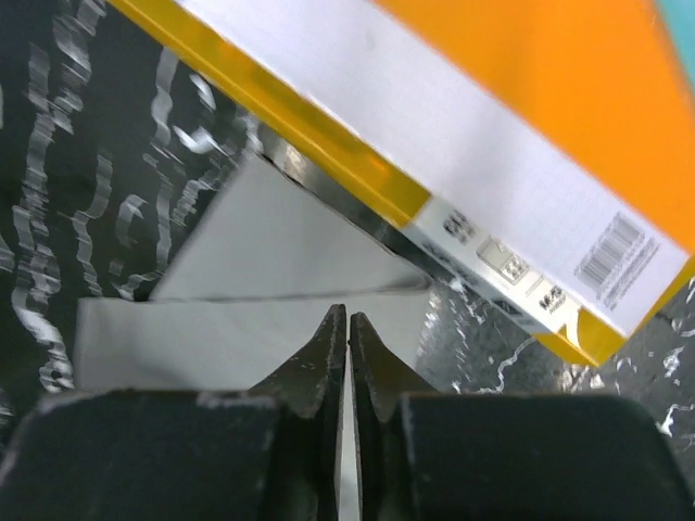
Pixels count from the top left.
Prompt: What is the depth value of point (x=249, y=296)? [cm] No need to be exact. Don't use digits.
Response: Twenty centimetres

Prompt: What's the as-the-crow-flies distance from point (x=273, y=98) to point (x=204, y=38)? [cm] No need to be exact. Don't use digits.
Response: Three centimetres

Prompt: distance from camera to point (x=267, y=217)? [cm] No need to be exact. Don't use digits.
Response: Nineteen centimetres

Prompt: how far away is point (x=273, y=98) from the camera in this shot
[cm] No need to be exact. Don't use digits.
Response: Fifteen centimetres

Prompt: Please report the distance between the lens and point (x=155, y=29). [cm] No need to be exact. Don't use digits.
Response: Sixteen centimetres

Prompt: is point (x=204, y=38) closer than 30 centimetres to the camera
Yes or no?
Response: Yes

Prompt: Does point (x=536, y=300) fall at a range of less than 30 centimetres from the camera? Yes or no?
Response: Yes

